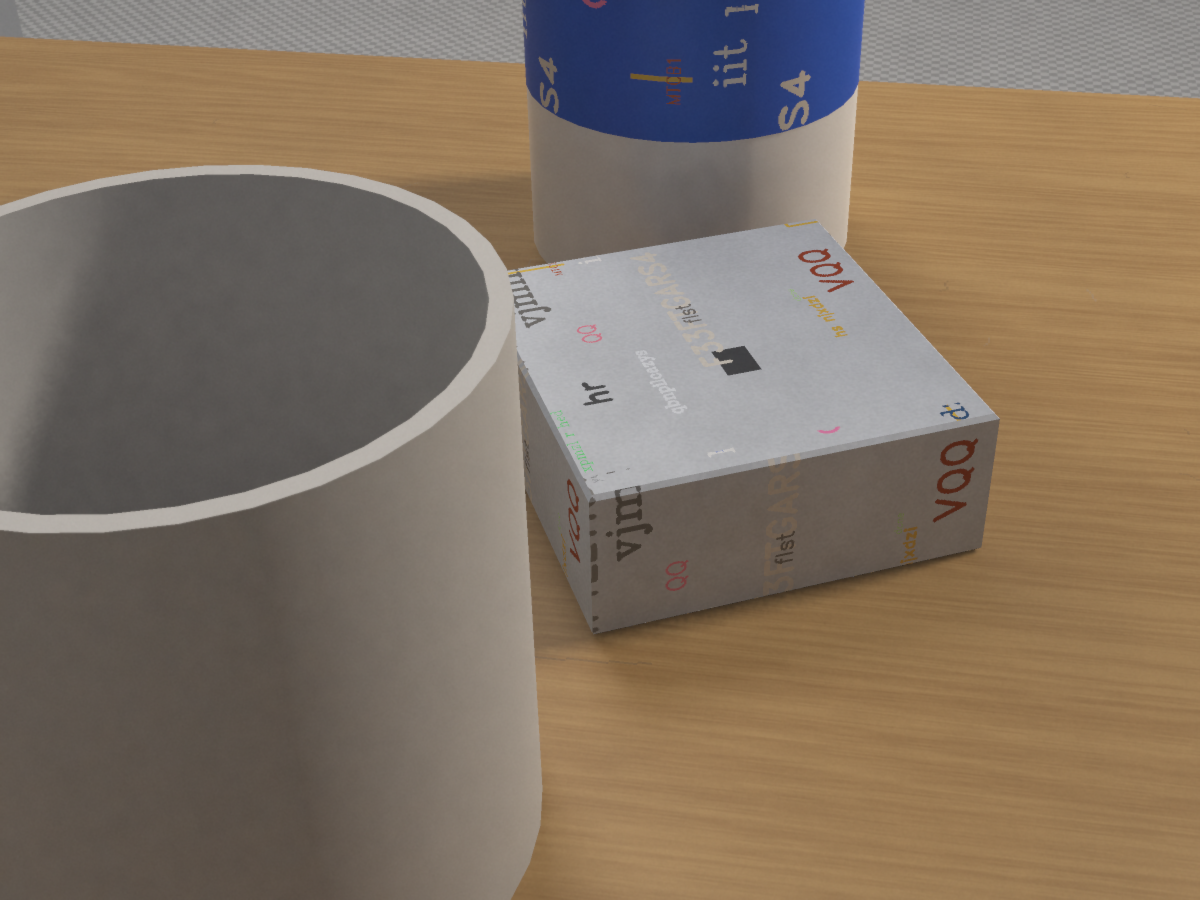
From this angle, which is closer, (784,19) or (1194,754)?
(1194,754)

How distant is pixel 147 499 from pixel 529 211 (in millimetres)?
174

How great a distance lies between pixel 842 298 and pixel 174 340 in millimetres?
129

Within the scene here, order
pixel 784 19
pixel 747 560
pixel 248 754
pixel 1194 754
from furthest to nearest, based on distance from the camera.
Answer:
pixel 784 19, pixel 747 560, pixel 1194 754, pixel 248 754

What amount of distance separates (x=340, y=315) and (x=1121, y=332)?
7.48 inches

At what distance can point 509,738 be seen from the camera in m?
0.22

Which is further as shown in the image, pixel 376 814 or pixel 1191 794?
pixel 1191 794

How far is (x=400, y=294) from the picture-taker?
0.23 metres

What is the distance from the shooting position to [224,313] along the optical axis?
24.5 centimetres

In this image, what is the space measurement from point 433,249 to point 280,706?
0.07m

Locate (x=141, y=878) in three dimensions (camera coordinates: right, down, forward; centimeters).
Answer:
(-5.4, 5.1, 19.5)

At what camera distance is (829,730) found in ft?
0.85

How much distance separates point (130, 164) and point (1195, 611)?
293 millimetres

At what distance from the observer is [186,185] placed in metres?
0.23

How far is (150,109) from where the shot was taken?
18.34 inches

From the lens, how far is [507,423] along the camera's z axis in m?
0.20

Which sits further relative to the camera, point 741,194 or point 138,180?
point 741,194

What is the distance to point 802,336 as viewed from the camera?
0.30m

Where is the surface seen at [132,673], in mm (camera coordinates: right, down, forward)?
(-50, 24, 176)

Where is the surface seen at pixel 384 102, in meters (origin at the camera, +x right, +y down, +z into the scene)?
(-0.061, -0.099, 0.466)

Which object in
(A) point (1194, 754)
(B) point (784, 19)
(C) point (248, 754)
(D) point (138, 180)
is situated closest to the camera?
(C) point (248, 754)

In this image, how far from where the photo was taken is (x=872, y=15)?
239.2cm

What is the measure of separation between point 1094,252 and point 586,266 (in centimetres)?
13.4
